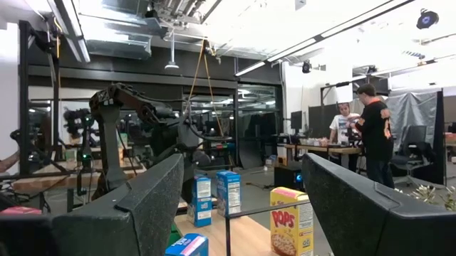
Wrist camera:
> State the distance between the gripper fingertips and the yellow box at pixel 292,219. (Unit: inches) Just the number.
14.7
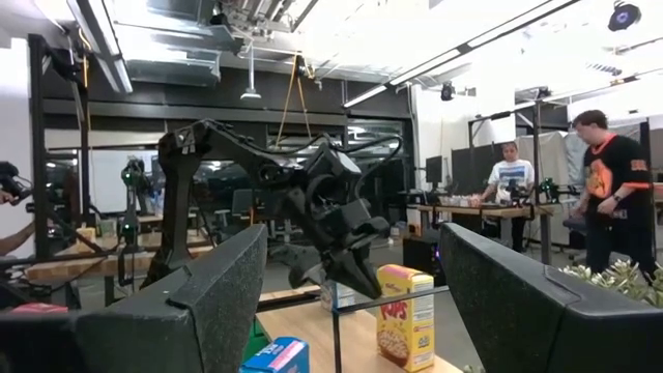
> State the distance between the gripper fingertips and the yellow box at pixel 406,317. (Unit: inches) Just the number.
14.7
